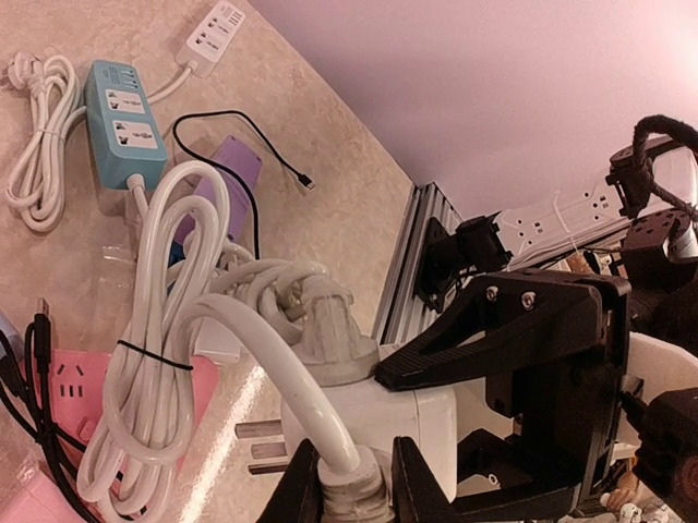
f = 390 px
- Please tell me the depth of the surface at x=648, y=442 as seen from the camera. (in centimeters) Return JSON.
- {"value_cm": 9.5}
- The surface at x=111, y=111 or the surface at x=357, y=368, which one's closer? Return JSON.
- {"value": "surface at x=357, y=368"}
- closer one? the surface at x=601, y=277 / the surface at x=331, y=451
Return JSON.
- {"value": "surface at x=331, y=451"}
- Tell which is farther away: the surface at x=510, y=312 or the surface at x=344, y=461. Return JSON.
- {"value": "surface at x=510, y=312"}
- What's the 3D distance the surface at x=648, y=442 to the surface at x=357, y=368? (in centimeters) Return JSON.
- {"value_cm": 10.9}
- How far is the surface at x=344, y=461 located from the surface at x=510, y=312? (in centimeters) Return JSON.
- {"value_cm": 9.5}
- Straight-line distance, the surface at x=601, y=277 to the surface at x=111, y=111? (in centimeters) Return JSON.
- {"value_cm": 34.7}
